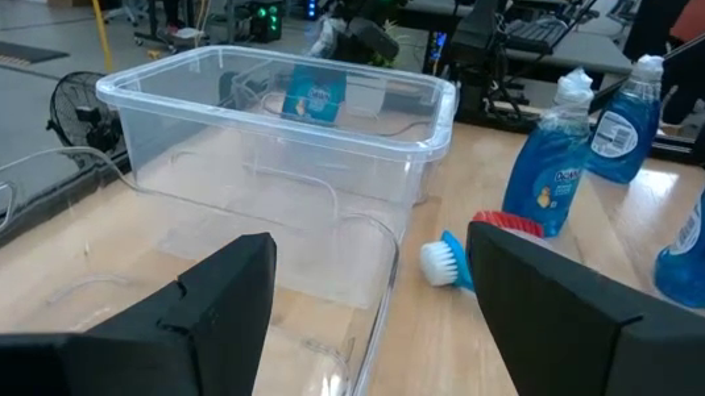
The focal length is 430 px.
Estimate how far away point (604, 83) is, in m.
0.993
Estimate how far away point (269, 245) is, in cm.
9.7
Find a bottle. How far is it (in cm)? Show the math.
Pixel: (550, 166)
Edges: (530, 219), (582, 71)
Size in pixels = √((582 − 530)² + (219 − 71)²) = 157 px
True size ≈ 15.1 cm
Depth = focal length × true size ÷ size in pixels = 430 × 15.1 ÷ 157 = 41.4 cm
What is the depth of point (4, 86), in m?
3.210
